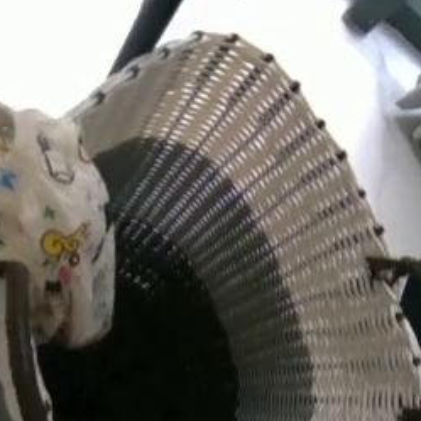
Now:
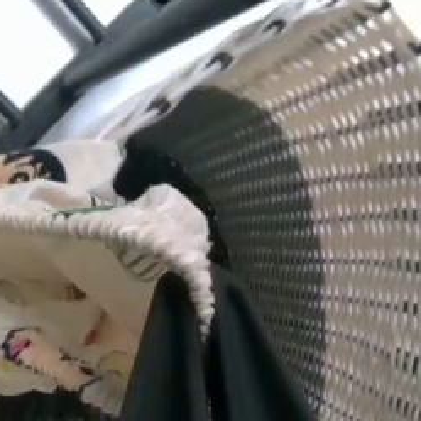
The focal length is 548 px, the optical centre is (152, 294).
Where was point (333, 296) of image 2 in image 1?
[300, 289]
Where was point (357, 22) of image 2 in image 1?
[231, 68]
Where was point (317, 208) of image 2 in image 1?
[262, 224]
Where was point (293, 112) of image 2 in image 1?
[217, 153]
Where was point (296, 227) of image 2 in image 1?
[254, 247]
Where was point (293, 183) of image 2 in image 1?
[239, 212]
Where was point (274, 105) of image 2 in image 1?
[203, 152]
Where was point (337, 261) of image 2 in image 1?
[291, 259]
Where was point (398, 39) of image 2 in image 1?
[261, 71]
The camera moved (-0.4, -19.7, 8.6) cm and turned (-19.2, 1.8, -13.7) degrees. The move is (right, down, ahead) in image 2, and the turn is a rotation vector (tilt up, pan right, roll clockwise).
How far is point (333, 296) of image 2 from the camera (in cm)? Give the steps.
In image 1: (300, 289)
Lens distortion: small
Corrected for the turn = (300, 289) rotated by (19.2, -1.8, 13.7) degrees = (308, 136)
Parallax in y = 136 - 296 = -160 px
Pixels from centre = 136 - 294 = -158 px
Depth = (focal length · move down - pixels from centre · move ahead) / parallax = (548 · (-19.7) - (-158) · 8.6) / (-160) = (-10795.6 - (-1358.8)) / (-160) = -9436.8 / (-160) = 59.0 cm
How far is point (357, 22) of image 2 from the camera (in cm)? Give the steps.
In image 1: (231, 68)
Lens distortion: small
Corrected for the turn = (231, 68) rotated by (19.2, -1.8, 13.7) degrees = (317, -156)
Parallax in y = -156 - 22 = -178 px
Pixels from centre = -156 - 294 = -450 px
Depth = (focal length · move down - pixels from centre · move ahead) / parallax = (548 · (-19.7) - (-450) · 8.6) / (-178) = (-10795.6 - (-3870)) / (-178) = -6925.6 / (-178) = 38.9 cm
